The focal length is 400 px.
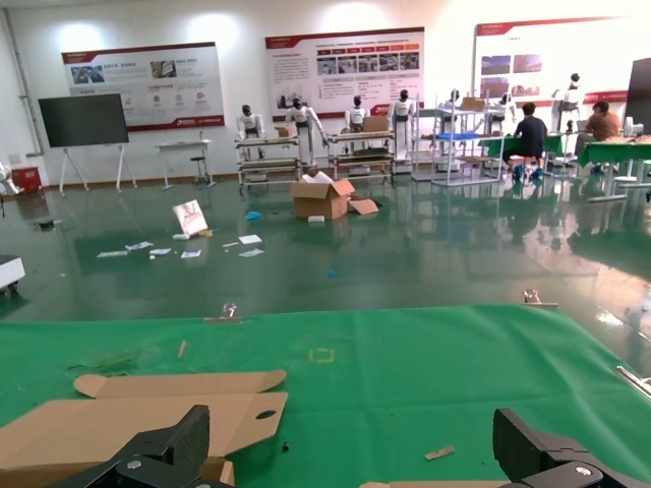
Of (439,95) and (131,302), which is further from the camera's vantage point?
(439,95)

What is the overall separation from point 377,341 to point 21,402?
52.9cm

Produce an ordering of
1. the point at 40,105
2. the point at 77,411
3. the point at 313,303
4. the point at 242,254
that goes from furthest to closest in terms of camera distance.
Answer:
the point at 40,105 → the point at 242,254 → the point at 313,303 → the point at 77,411

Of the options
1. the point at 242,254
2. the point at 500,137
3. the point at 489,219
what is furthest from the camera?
the point at 500,137

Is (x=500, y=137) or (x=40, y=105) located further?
(x=40, y=105)

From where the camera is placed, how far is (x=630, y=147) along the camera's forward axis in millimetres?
4018

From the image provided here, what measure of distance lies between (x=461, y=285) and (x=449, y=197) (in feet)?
9.235

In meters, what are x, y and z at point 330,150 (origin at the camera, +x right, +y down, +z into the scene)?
(0.039, -1.603, 6.695)

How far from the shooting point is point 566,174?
653.6 cm

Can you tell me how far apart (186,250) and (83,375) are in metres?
3.406

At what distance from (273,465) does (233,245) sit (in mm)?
3629

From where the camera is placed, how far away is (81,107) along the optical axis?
6159 mm

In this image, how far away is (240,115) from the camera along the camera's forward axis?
6.524 meters

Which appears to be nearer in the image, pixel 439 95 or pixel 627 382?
pixel 627 382

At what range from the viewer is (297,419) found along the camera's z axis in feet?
1.629

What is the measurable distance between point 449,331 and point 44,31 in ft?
25.442

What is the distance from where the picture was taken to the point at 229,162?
268.63 inches

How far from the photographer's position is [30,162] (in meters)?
6.256

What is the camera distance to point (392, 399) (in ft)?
1.713

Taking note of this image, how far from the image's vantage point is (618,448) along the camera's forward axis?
0.423m

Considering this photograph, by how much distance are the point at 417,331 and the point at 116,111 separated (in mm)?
6927

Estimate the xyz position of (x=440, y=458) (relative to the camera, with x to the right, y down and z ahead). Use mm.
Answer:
(122, 228, 426)

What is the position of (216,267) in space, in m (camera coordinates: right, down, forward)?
(-0.952, 0.183, 3.403)
